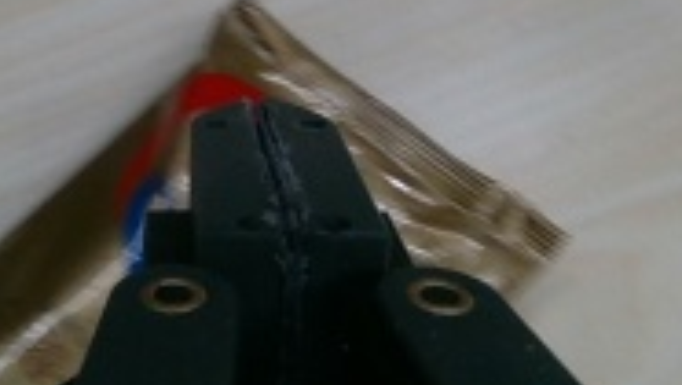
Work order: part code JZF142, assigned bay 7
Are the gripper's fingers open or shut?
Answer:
The fingers look shut, with only a thin seam between them.
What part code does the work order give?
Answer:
JZF142
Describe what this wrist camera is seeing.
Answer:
A black two-fingered gripper is in front of a shiny gold packet with some red and blue printing on it. The packet lies on a pale surface with a faint wood grain. The picture is somewhat blurry.
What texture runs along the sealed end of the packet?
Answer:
Fine parallel ridges
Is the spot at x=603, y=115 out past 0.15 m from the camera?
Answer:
Yes
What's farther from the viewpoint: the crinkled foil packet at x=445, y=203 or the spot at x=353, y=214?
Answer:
The crinkled foil packet at x=445, y=203
